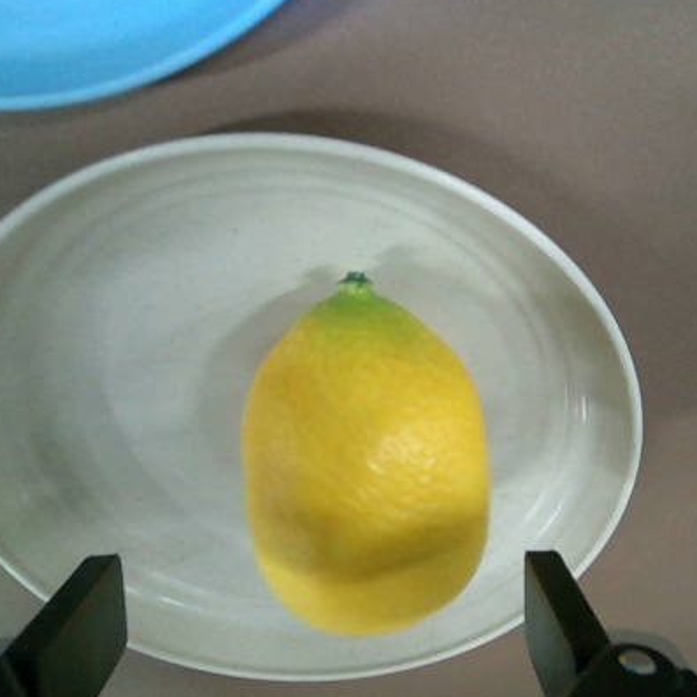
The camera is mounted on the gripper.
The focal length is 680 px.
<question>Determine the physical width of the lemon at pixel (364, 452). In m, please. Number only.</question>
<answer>0.063</answer>
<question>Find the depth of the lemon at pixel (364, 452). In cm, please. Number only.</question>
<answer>16.2</answer>
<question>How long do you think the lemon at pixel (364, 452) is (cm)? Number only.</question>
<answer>9.4</answer>
